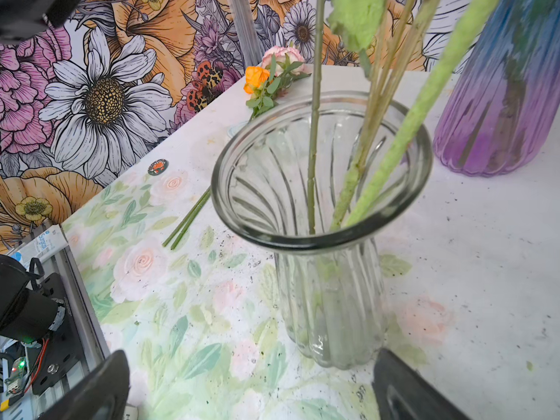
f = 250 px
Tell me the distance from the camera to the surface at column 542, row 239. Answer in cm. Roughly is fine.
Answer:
roughly 29 cm
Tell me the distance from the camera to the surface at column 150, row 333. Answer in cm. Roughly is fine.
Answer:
roughly 31 cm
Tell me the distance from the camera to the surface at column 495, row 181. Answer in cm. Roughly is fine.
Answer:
roughly 35 cm
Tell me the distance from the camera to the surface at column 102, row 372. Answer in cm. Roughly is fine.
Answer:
roughly 7 cm
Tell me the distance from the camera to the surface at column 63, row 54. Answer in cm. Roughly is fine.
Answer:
roughly 48 cm
